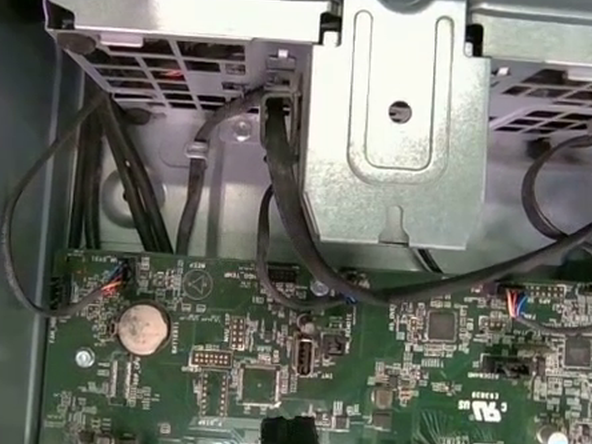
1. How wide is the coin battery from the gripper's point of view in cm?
2 cm
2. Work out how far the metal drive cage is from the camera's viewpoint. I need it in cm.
14 cm
